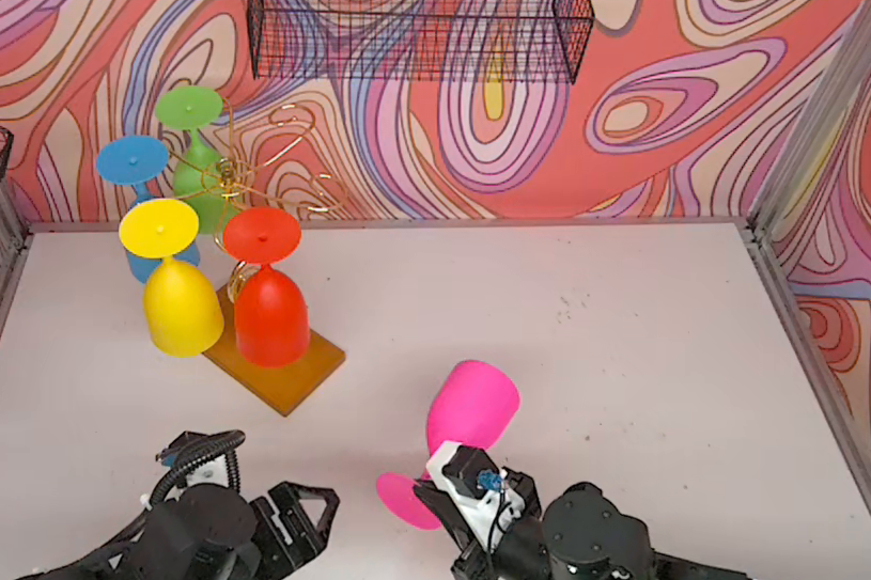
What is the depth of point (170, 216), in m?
0.766
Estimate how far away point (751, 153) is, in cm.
119.8
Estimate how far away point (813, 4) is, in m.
1.013
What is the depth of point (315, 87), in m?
1.104
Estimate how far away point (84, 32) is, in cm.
102.7
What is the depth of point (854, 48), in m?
1.031
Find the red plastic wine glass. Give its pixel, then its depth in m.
(271, 324), 0.851 m
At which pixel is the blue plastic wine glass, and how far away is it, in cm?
(135, 160), 82.4 cm
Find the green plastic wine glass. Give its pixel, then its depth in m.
(199, 177), 0.838 m
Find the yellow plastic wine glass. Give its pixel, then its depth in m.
(184, 313), 0.828 m
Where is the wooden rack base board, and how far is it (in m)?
(286, 387), 1.027 m
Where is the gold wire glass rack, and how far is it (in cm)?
(230, 184), 83.8 cm
